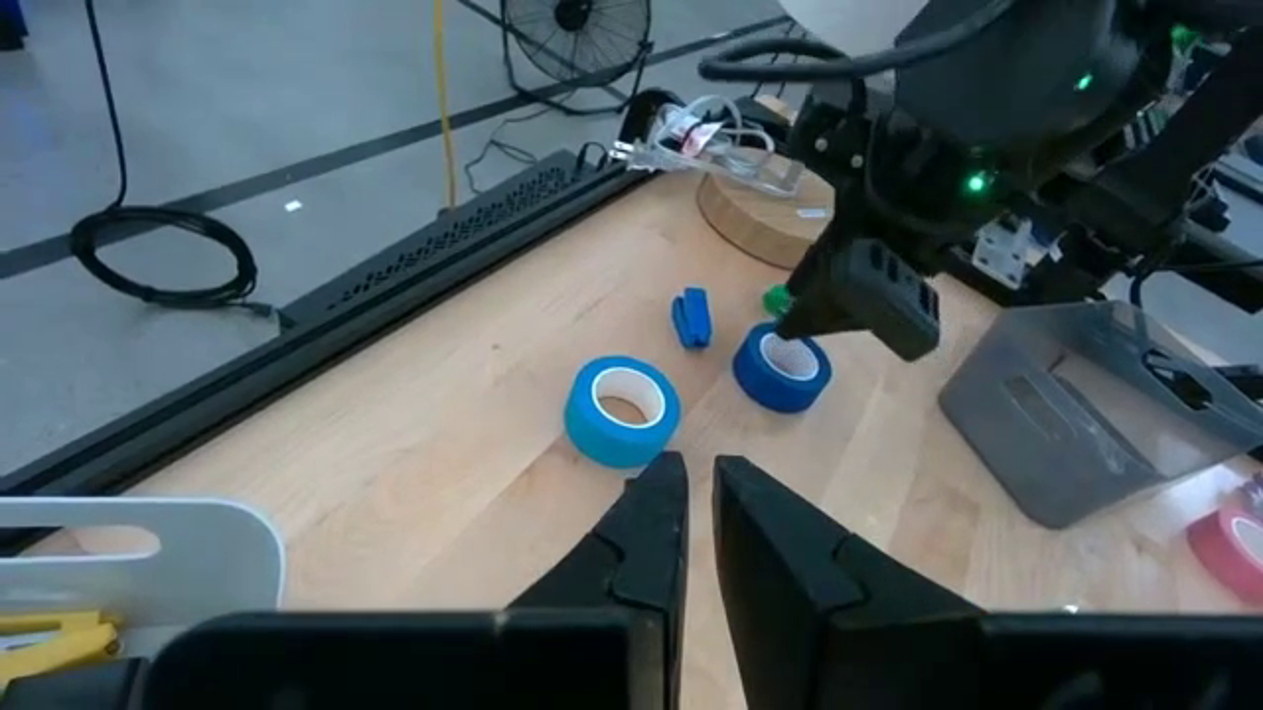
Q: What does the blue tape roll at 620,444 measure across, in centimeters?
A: about 5.9 cm
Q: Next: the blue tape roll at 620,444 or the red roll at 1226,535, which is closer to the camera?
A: the blue tape roll
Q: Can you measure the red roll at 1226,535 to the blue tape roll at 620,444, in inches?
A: about 17.5 in
